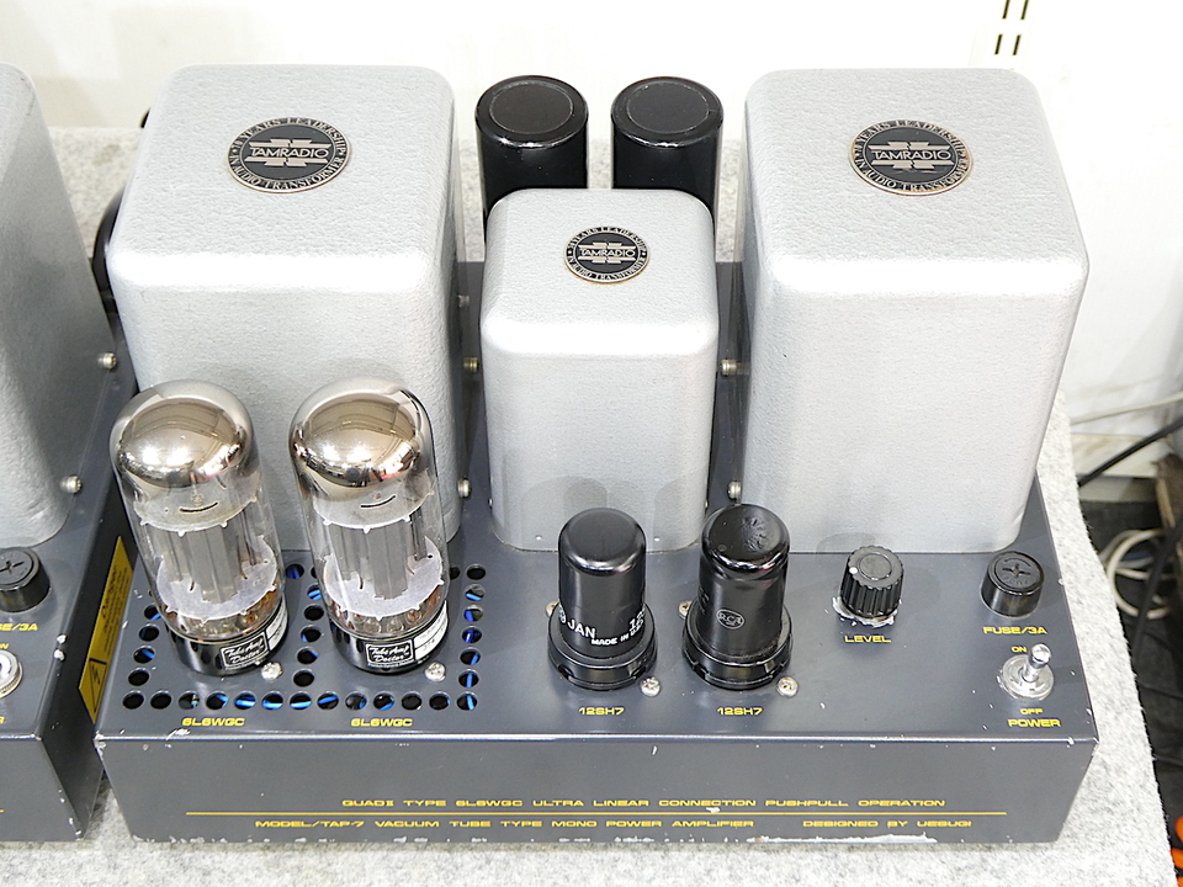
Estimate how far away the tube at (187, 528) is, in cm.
44.4
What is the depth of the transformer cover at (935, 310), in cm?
49.2
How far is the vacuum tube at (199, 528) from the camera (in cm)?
44.4
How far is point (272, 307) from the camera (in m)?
0.446
